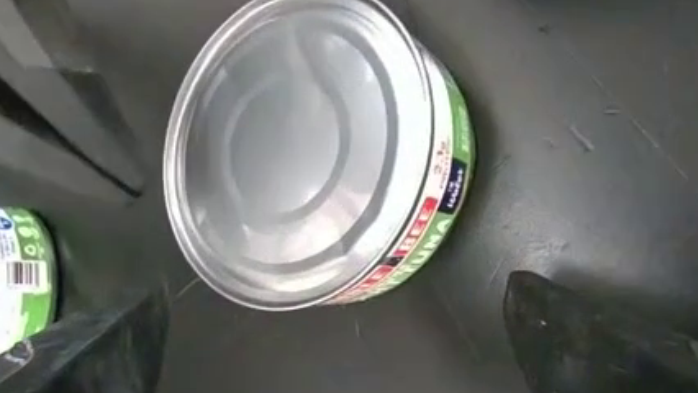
the silver-lidded tuna can seen at (321, 149) real width (meters) = 0.078
estimated depth of the silver-lidded tuna can seen at (321, 149) (meters) = 0.122
